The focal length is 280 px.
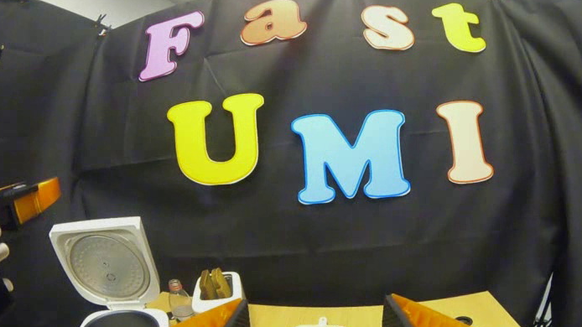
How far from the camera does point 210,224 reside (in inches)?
32.18

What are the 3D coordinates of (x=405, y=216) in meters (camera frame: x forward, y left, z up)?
(0.749, -0.345, -0.178)

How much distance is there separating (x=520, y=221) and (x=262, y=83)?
999mm

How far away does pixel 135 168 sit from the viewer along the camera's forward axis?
857mm

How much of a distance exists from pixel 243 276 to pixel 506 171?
3.151ft

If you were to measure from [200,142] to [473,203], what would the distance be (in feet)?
2.95

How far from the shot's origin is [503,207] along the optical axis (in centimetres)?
67.4

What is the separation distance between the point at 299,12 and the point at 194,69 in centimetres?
44.6

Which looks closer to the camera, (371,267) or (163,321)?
(163,321)

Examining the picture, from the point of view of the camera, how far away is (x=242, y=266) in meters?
0.80

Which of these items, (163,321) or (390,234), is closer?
(163,321)

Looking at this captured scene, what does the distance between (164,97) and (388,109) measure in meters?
0.76

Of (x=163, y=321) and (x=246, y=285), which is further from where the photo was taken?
(x=246, y=285)

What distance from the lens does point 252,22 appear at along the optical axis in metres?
0.87

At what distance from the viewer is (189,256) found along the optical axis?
816mm

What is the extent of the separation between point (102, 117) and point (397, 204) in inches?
45.30

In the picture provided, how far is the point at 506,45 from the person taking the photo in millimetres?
733

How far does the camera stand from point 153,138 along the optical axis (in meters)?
0.86

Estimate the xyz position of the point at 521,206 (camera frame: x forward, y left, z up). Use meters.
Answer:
(0.644, -0.757, -0.141)

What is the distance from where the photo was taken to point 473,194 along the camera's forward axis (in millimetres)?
712

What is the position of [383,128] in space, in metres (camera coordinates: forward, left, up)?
(0.786, -0.279, 0.125)
